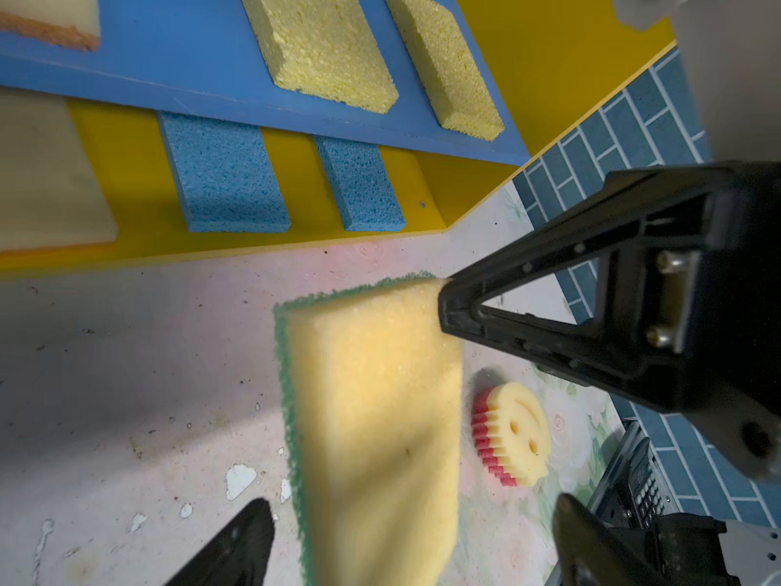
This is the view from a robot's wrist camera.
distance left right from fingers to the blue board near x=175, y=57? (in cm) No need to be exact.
10cm to the left.
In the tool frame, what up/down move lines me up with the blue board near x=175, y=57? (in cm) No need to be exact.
12cm up.
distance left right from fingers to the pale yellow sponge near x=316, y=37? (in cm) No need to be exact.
5cm to the left.
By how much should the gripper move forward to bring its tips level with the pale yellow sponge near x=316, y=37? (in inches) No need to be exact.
Approximately 6in.
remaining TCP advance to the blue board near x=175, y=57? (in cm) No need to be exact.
Approximately 11cm.
